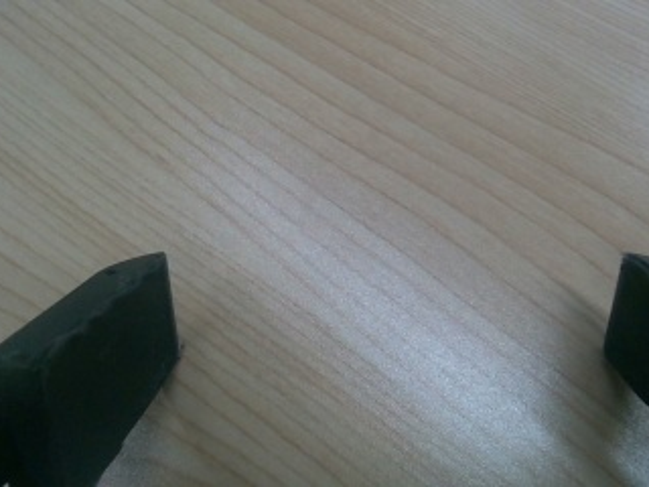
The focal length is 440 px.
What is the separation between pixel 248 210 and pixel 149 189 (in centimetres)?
2.7

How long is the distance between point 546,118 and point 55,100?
0.468ft

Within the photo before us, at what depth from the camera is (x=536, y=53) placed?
0.13 m

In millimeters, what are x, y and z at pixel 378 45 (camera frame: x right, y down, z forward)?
(17, -62, 137)

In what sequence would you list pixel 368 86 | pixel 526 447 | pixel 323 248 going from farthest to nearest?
pixel 368 86
pixel 323 248
pixel 526 447

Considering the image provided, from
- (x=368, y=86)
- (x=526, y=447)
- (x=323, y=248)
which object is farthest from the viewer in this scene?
(x=368, y=86)

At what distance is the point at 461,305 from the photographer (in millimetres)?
99

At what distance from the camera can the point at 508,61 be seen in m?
0.13

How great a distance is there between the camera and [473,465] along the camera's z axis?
0.09m

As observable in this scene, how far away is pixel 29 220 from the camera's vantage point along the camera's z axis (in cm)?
11.5

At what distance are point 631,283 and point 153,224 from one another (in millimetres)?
105

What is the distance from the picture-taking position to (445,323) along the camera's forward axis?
0.10m

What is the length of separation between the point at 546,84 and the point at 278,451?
0.402ft

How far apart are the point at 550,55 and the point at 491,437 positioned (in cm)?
11.3

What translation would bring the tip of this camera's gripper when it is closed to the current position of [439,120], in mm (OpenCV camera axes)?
(17, -41, 11)

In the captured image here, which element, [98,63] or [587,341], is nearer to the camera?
[587,341]

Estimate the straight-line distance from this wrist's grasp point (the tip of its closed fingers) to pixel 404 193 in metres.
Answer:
0.02

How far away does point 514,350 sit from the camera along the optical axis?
0.308ft

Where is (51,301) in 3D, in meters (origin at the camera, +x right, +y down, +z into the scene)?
(-0.063, 0.013, 0.105)

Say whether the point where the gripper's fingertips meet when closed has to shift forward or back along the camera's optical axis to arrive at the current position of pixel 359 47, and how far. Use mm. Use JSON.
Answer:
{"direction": "forward", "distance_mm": 25}

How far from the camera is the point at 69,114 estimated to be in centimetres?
13.1

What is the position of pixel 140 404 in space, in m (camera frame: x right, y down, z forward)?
(-0.030, 0.026, 0.074)

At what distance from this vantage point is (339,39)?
0.456 ft

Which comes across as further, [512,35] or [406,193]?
[512,35]

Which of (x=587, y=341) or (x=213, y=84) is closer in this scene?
(x=587, y=341)

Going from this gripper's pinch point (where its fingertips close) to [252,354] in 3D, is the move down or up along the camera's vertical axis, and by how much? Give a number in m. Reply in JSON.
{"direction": "down", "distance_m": 0.018}
